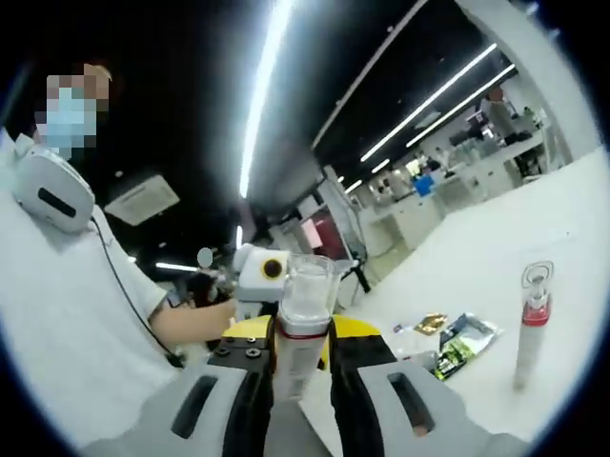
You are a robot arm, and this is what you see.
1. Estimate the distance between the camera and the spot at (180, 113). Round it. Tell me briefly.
Estimated at 1.6 metres.
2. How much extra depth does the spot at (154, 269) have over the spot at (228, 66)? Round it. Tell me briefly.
2.6 metres, approximately.
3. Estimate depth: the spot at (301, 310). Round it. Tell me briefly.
Somewhere near 0.1 metres.
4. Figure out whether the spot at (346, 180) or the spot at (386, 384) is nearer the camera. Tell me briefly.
Closer: the spot at (386, 384)
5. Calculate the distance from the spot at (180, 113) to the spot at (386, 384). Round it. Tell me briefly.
About 2.5 metres, straight-line.
